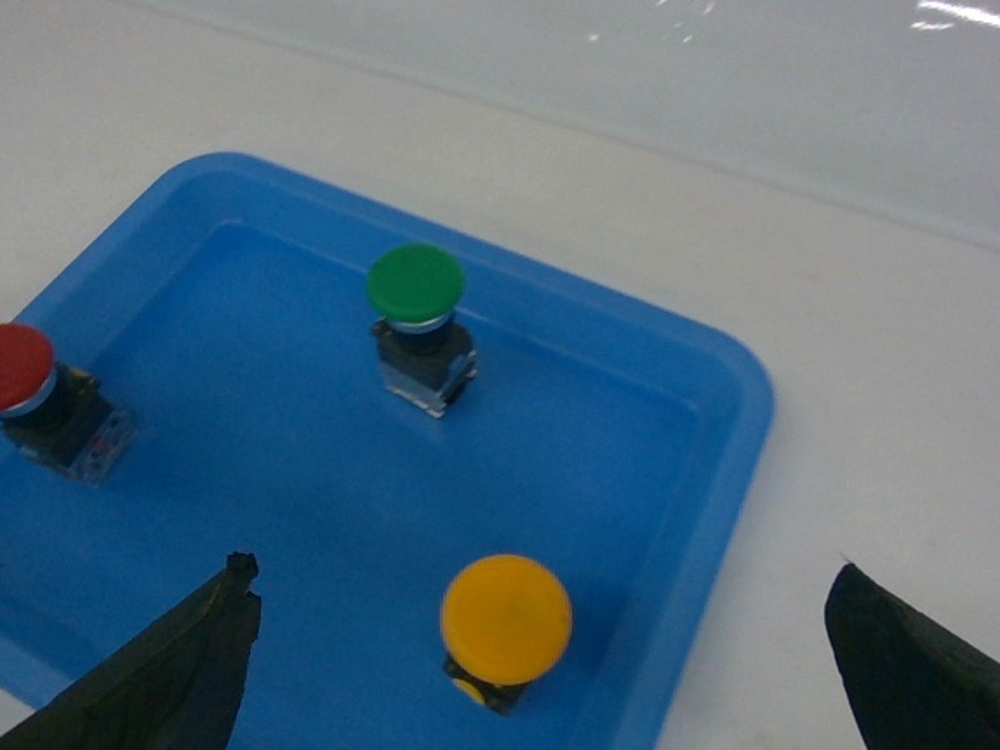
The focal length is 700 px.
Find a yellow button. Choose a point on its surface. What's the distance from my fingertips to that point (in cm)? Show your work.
Where the fingertips would meet: pixel (539, 593), depth ≈ 10.1 cm
Yellow button: pixel (505, 620), depth ≈ 21.8 cm
Ahead = object depth - fingertip depth = 21.8 - 10.1 = 11.7 cm
Right of the fingertips ≈ 0.0 cm
Down from the fingertips ≈ 3.5 cm
Straight-line distance = √(ahead² + right² + down²) = √(11.7² + 0.0² + 3.5²) = 12.2 cm
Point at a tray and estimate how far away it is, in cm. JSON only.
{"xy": [260, 505], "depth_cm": 32.0}
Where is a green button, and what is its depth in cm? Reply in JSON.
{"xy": [416, 287], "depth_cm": 28.4}
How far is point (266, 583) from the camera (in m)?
0.301
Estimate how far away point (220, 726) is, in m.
0.089
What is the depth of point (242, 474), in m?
0.329
